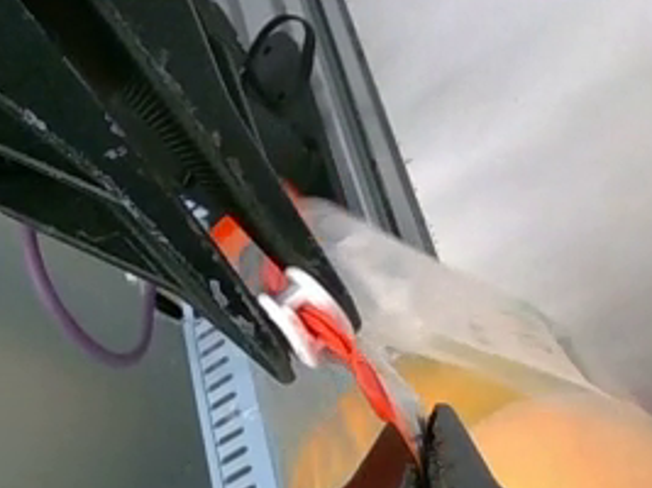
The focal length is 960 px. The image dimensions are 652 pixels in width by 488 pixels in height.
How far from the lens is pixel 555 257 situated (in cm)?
42.2

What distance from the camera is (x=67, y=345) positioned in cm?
62.6

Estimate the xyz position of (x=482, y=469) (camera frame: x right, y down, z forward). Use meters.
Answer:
(0.020, 0.029, 0.120)

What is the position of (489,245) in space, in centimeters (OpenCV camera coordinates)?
(7.8, 0.1, 44.9)

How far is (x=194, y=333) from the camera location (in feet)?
1.823

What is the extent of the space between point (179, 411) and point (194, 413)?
1.2 centimetres

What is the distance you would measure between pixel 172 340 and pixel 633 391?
28.7cm

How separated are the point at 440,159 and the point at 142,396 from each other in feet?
0.736

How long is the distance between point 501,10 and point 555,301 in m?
0.170

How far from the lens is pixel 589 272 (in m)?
0.408

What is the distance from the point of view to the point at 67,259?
2.173 feet

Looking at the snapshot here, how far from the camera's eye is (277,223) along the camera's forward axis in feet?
0.565

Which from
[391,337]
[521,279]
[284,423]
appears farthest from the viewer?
[284,423]

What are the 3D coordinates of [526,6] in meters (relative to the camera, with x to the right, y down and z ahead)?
(0.103, -0.120, 0.493)

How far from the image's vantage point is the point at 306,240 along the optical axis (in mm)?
175

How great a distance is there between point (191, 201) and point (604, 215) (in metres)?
0.285

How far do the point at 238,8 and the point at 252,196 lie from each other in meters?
0.479

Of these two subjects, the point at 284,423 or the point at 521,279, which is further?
the point at 284,423

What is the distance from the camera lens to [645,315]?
383mm

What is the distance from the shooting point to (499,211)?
1.485 ft

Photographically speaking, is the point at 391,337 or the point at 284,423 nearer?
the point at 391,337

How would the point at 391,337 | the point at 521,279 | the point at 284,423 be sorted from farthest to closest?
the point at 284,423
the point at 521,279
the point at 391,337
